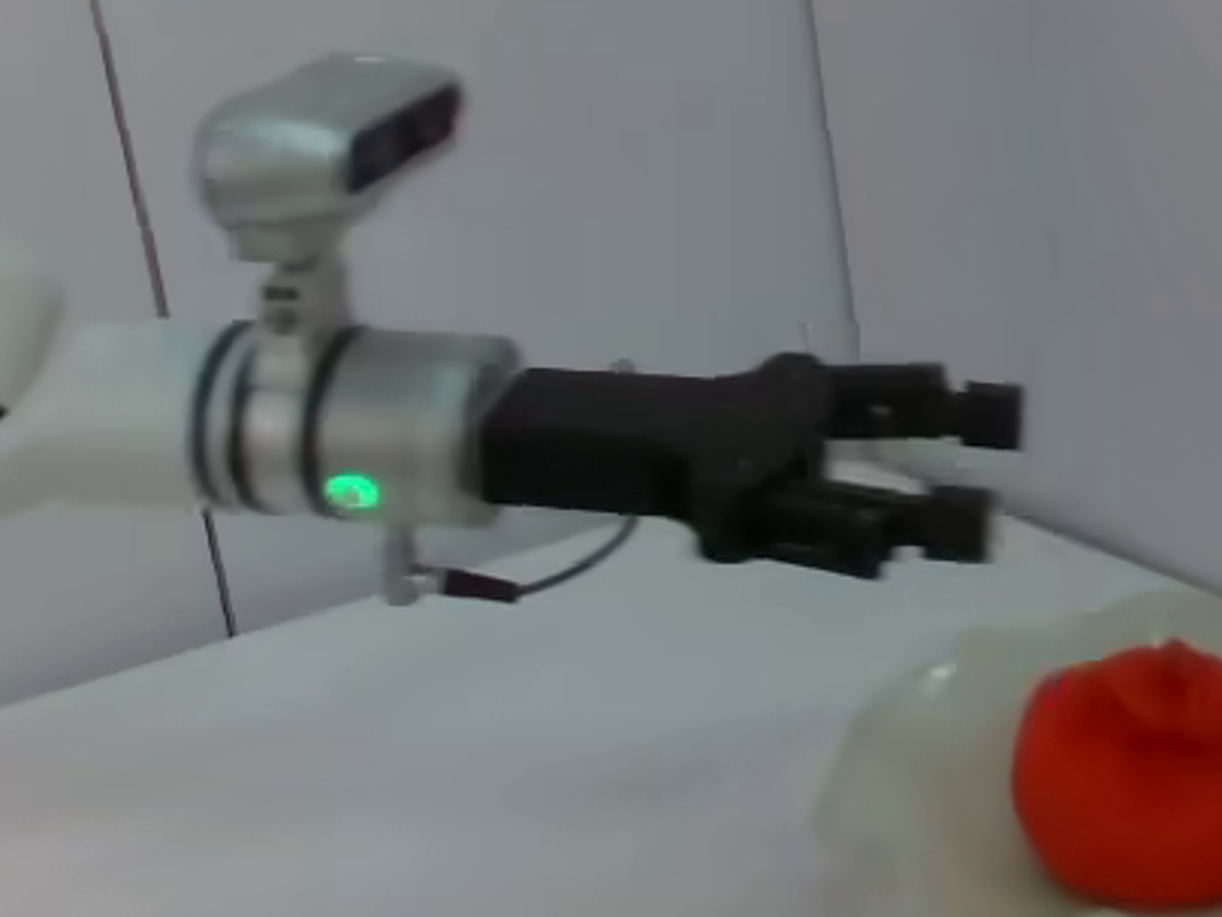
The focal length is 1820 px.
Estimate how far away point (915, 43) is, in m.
0.879
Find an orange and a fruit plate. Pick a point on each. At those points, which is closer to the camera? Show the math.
Orange: pixel (1160, 773), depth: about 51.0 cm
Fruit plate: pixel (942, 773), depth: about 57.8 cm
Depths: 51.0 < 57.8
Closer to the camera: orange
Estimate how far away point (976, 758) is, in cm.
57.8
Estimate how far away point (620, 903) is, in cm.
57.0
